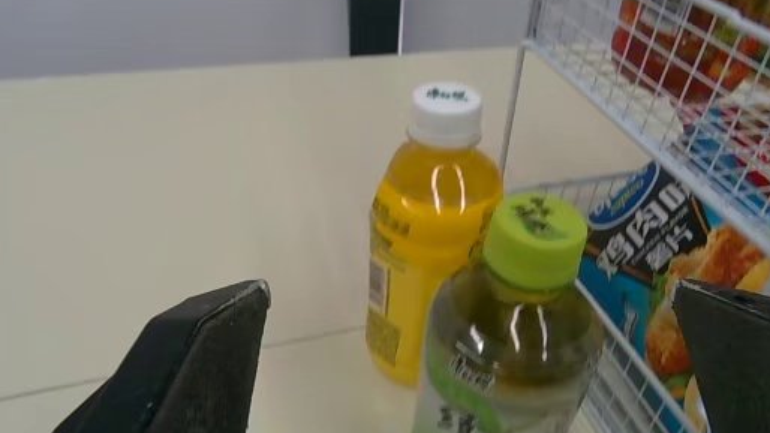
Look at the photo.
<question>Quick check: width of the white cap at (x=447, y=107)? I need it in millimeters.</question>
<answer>27 mm</answer>
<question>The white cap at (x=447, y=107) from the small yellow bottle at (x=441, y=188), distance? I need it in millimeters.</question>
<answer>33 mm</answer>
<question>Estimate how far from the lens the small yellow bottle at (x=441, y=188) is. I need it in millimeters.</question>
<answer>243 mm</answer>
